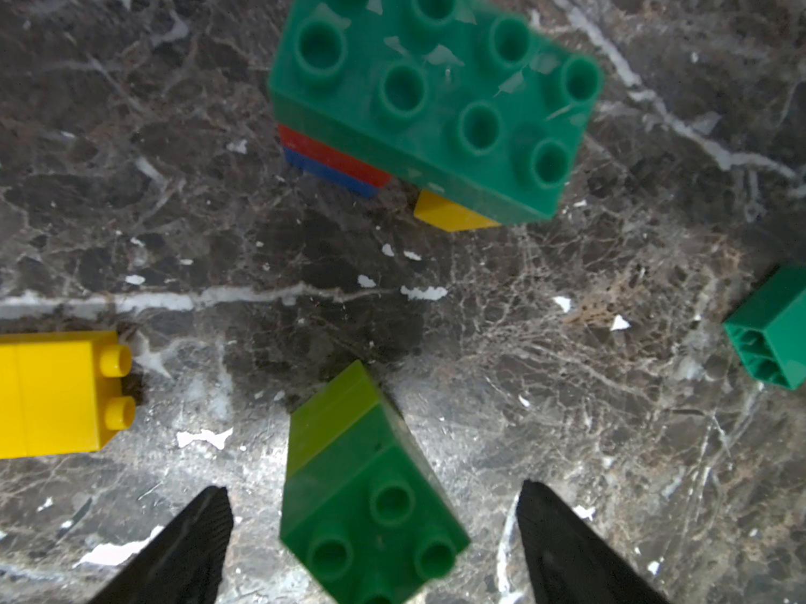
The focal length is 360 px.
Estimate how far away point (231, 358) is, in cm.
12.6
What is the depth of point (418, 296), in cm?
13.5
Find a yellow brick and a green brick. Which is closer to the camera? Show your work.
Yellow brick: at (32, 399), depth ~ 10.3 cm
Green brick: at (454, 99), depth ~ 7.0 cm
Depths: 7.0 < 10.3
Answer: green brick
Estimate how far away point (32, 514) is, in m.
0.121
